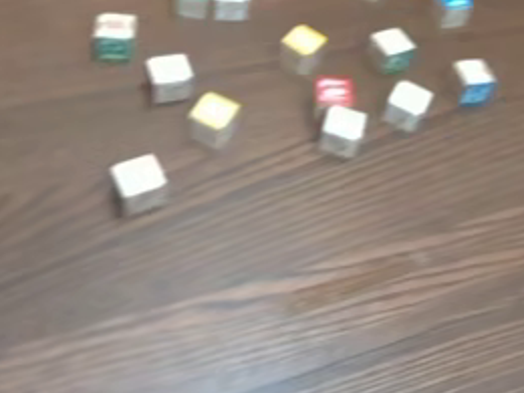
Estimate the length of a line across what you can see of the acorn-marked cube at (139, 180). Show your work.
True span ≈ 3.8 cm
Endpoints: (133, 160), (148, 208)
Span in the image = √((148 − 133)² + (208 − 160)²) = 50 px
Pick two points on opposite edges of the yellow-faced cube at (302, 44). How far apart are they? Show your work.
True span ≈ 4.6 cm
Endpoints: (293, 72), (309, 26)
Span in the image = √((309 − 293)² + (72 − 26)²) = 49 px
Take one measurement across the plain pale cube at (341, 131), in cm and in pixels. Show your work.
True span ≈ 4.1 cm
Endpoints: (334, 155), (349, 109)
Span in the image = √((349 − 334)² + (155 − 109)²) = 48 px
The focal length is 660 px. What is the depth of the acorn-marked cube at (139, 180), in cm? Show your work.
Distance = focal length × true span ÷ span in the image = 660 × 3.8 ÷ 50 = 50.2 cm
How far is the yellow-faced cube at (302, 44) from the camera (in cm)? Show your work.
Distance = focal length × true span ÷ span in the image = 660 × 4.6 ÷ 49 = 62.0 cm
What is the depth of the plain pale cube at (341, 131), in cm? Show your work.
Distance = focal length × true span ÷ span in the image = 660 × 4.1 ÷ 48 = 56.4 cm
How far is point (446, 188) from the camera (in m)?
0.568
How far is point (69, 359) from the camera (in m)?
0.422
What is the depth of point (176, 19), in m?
0.649
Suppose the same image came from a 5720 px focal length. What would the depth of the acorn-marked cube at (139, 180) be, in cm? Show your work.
Distance = focal length × true span ÷ span in the image = 5720 × 3.8 ÷ 50 = 434.7 cm
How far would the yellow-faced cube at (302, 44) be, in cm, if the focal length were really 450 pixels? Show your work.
Distance = focal length × true span ÷ span in the image = 450 × 4.6 ÷ 49 = 42.2 cm
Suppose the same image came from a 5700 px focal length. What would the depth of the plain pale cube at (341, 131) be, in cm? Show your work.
Distance = focal length × true span ÷ span in the image = 5700 × 4.1 ÷ 48 = 486.9 cm
